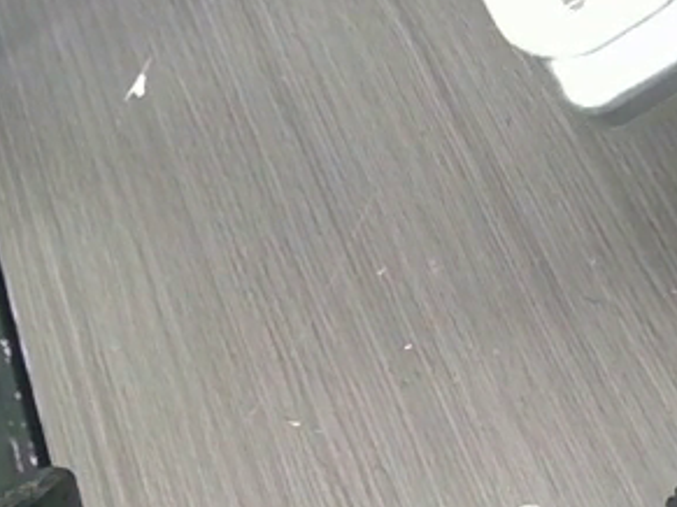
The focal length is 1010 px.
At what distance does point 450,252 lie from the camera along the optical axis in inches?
15.84

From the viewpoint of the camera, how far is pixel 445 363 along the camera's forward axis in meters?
0.387

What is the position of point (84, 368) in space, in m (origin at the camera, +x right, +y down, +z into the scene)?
(-0.114, 0.053, 0.459)

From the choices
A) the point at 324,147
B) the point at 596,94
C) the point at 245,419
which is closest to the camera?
the point at 596,94

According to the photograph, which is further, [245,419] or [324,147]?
[324,147]

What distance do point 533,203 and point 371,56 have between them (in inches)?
4.11

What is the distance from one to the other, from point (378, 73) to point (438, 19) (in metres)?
0.034

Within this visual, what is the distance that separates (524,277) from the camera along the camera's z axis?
38.5cm

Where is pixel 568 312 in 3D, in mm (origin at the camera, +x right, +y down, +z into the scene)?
(87, 23, 373)

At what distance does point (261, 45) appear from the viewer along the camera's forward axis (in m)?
0.476

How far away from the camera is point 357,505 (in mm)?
383

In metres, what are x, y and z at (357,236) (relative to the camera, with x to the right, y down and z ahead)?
(0.008, -0.006, 0.422)

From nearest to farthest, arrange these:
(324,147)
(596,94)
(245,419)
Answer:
(596,94) < (245,419) < (324,147)

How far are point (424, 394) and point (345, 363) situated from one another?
0.037m

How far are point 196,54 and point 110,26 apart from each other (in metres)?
0.058

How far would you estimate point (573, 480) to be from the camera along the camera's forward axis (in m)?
0.352

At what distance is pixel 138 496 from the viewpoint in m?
0.426

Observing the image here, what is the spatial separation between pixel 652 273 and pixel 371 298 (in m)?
0.112

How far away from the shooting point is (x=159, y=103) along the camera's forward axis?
1.609ft

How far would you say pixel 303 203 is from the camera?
43.9 cm

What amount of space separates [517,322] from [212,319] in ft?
0.444
